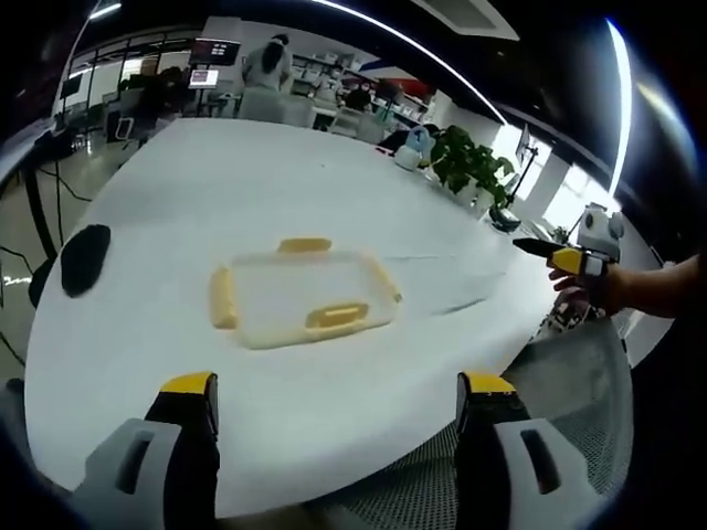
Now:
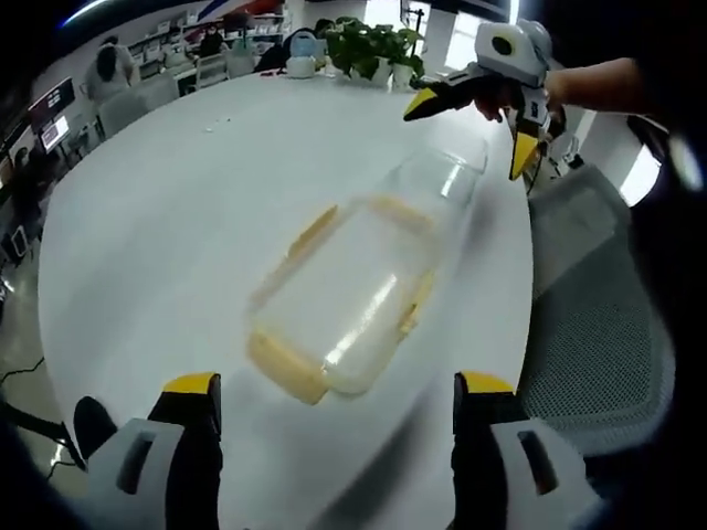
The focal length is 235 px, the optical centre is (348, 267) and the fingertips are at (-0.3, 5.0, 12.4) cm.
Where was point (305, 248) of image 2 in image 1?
[291, 254]
